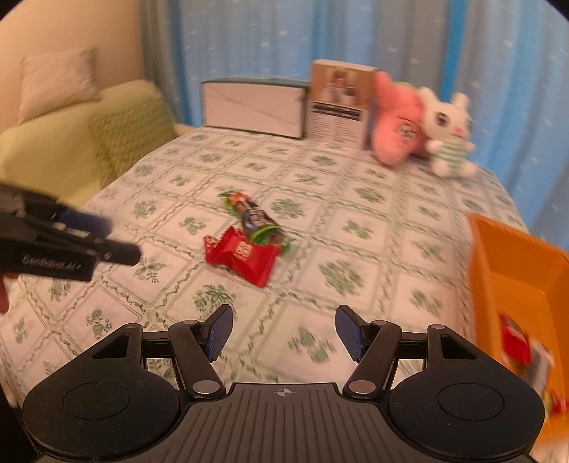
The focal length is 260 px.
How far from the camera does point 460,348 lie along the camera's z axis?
0.223 feet

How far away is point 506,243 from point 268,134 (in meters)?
0.526

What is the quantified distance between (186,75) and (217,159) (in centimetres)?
102.2

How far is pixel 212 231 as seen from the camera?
0.329m

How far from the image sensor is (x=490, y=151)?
542mm

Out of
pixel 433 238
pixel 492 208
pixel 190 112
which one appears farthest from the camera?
pixel 190 112

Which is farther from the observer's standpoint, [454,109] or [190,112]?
[190,112]

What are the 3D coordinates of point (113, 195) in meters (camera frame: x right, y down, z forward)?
(-0.297, -0.089, 0.391)

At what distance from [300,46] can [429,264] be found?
32.78 inches

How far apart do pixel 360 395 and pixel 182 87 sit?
153.4 centimetres

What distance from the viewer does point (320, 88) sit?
48.8 centimetres

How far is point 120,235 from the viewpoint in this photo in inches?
12.59

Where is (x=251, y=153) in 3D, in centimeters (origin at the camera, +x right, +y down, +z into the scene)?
(-6.3, -18.3, 50.0)

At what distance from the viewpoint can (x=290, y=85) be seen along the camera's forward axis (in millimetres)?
494

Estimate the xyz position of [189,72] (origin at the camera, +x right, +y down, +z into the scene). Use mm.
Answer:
(-478, -883, 1082)

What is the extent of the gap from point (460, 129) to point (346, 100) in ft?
0.795

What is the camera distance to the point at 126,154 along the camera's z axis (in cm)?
100.0

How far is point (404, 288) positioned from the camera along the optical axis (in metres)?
0.267

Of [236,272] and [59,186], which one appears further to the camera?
[59,186]

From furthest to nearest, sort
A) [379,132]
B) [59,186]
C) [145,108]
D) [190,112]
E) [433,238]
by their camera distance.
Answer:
[190,112]
[145,108]
[59,186]
[379,132]
[433,238]

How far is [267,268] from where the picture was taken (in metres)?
0.277

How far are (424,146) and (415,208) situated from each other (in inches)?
8.87

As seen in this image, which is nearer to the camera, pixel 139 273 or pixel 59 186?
pixel 139 273
